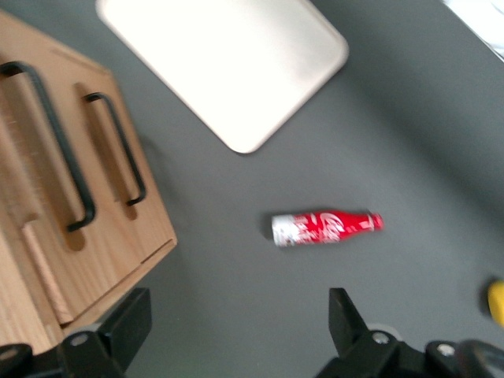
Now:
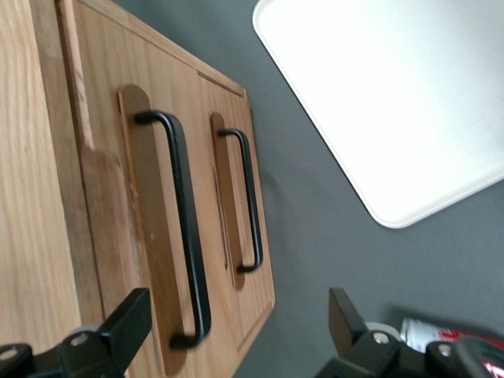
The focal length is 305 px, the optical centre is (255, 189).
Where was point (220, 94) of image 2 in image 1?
[80, 69]
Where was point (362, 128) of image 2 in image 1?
[208, 84]
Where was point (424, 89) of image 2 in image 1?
[242, 47]
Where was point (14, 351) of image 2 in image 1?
on the gripper
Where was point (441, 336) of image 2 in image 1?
[295, 219]
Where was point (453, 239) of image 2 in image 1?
[288, 150]
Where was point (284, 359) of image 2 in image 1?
[197, 285]
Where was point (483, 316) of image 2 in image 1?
[320, 199]
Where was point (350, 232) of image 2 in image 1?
[219, 166]
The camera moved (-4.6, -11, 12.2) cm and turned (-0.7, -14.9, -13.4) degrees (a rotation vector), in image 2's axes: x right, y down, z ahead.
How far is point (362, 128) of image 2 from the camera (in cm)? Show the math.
In image 1: (208, 84)
Lens distortion: small
Corrected for the turn = (208, 84) rotated by (0.7, 14.9, 13.4) degrees = (313, 81)
Parallax in x = 313 − 362 = -49 px
Pixels from centre = 313 − 255 = 58 px
Depth = (focal length × move right − pixels from centre × move ahead) / parallax = (305 × (-4.6) − 58 × 12.2) / (-49) = (-1403 − 707.6) / (-49) = -2110.6 / (-49) = 43.1 cm
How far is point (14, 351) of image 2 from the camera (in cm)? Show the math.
In image 1: it moves with the camera, so can't triangulate
Depth by eye ≈ 9.1 cm
